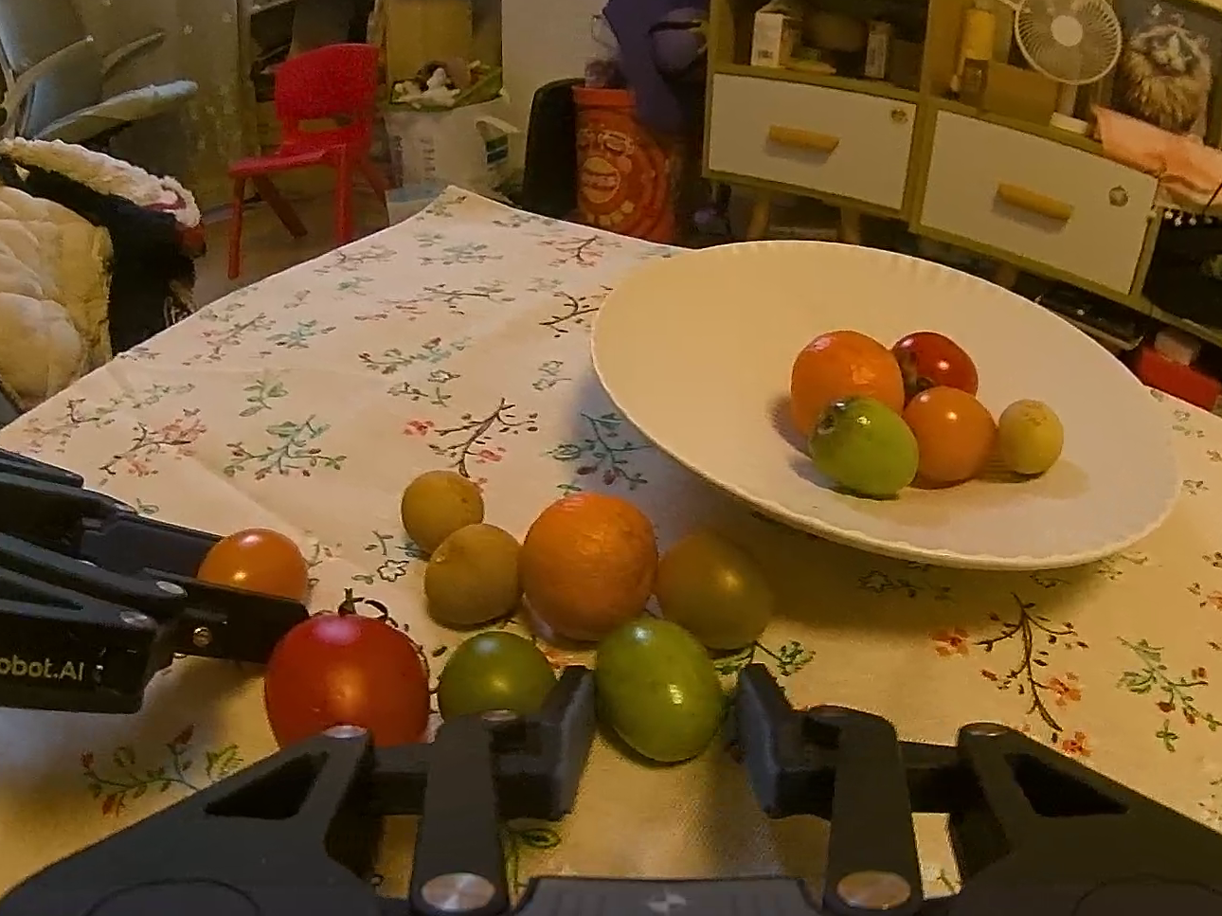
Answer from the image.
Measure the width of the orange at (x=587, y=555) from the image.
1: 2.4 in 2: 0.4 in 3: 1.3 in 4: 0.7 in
3: 1.3 in
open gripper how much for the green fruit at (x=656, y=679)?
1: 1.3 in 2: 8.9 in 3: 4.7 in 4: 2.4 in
1: 1.3 in
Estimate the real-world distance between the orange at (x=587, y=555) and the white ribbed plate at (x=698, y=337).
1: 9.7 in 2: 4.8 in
2: 4.8 in
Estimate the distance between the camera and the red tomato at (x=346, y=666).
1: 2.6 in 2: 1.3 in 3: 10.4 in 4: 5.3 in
4: 5.3 in
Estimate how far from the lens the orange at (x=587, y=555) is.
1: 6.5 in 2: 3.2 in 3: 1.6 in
1: 6.5 in
